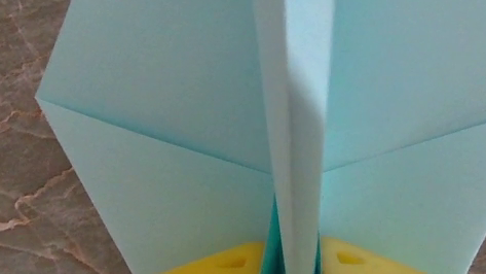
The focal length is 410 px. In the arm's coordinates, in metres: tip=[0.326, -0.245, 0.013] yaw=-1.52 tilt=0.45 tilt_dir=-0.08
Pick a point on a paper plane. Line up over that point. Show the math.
Paper plane: pixel (165, 68)
Where the gripper would land: (287, 260)
Offset right in the image ≈ -0.027 m
Offset up in the image ≈ 0.044 m
Image right, in the arm's axes = (cos(yaw), sin(yaw)) = (cos(-1.52), sin(-1.52)) = (0.051, -0.999)
Image up, in the arm's axes = (-sin(yaw), cos(yaw)) = (0.999, 0.051)
Move = offset right · image right + offset up · image up = -0.027 · (0.051, -0.999) + 0.044 · (0.999, 0.051) = (0.043, 0.029) m
New position = tip + move = (0.326, -0.245) + (0.043, 0.029) = (0.369, -0.216) m
Distance to move = √(0.043² + 0.029²) = 0.052 m
Lined up before moving (within 0.02 m)? 0.052 ≥ 0.02, so no
